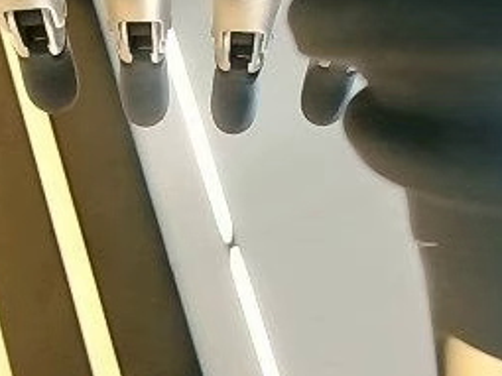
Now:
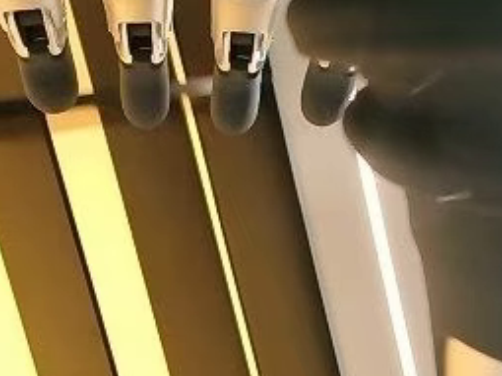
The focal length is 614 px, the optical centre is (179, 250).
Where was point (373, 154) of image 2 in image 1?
on the gripper
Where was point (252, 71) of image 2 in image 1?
on the gripper
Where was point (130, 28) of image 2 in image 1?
on the gripper
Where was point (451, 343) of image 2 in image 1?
on the gripper
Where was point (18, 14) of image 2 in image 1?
on the gripper
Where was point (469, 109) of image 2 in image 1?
on the gripper
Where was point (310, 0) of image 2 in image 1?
on the gripper
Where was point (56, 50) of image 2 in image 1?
on the gripper
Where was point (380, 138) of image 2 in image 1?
on the gripper
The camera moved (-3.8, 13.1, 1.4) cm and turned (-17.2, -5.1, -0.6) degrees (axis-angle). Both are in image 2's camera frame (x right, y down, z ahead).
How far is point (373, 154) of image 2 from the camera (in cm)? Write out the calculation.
In image 1: it moves with the camera, so can't triangulate
Estimated depth ≈ 6.7 cm
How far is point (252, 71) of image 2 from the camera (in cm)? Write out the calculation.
In image 1: it moves with the camera, so can't triangulate
Estimated depth ≈ 17.1 cm
